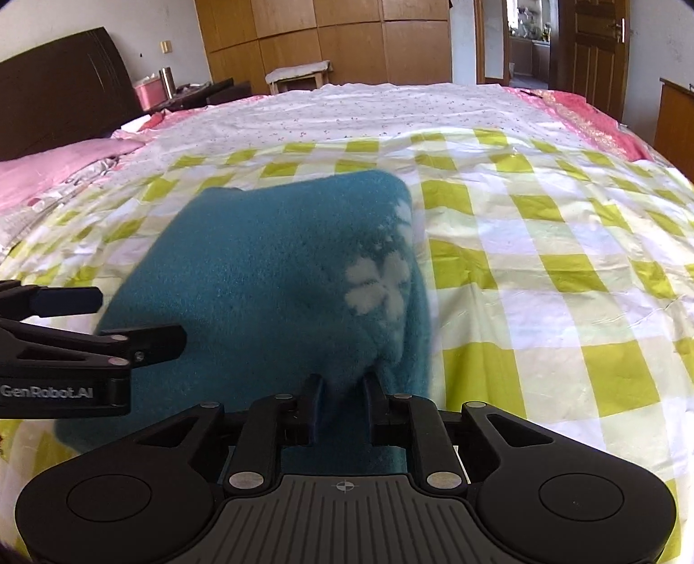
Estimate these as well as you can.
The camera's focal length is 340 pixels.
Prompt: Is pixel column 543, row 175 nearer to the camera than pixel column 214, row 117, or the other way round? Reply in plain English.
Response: Pixel column 543, row 175 is nearer.

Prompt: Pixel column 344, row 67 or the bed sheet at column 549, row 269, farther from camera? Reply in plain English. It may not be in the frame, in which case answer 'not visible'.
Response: The more distant is pixel column 344, row 67.

